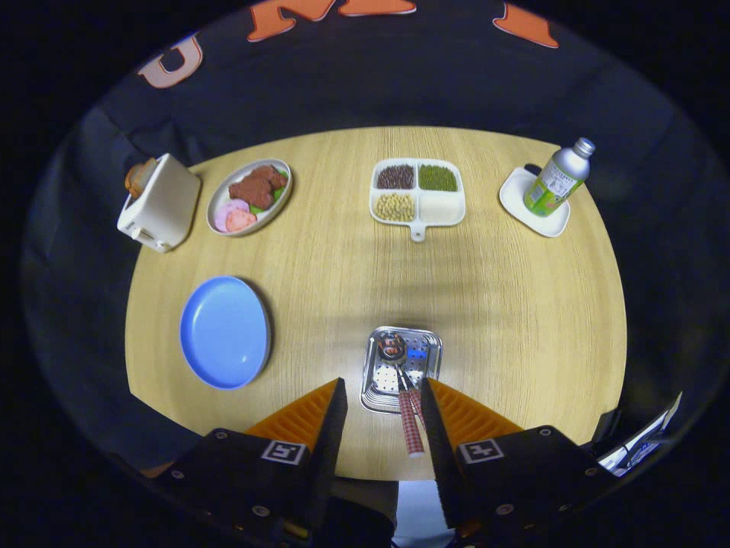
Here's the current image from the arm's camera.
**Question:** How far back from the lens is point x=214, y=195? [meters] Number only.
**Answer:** 0.449

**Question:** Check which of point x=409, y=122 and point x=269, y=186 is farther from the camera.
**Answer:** point x=409, y=122

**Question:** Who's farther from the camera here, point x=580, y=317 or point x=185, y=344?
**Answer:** point x=185, y=344

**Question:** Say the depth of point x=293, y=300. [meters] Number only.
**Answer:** 0.363

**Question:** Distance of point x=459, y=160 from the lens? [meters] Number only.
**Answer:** 0.399

